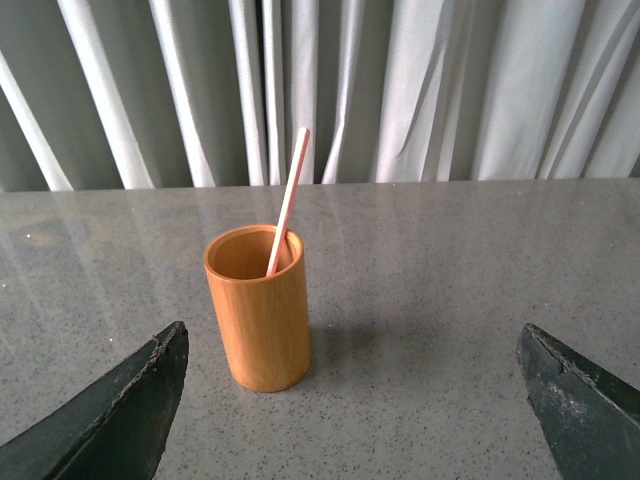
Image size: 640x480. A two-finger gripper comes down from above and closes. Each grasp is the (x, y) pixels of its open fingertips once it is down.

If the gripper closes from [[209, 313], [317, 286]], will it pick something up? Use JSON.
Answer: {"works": true}

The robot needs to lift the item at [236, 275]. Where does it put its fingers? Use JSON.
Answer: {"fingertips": [[200, 283], [312, 279]]}

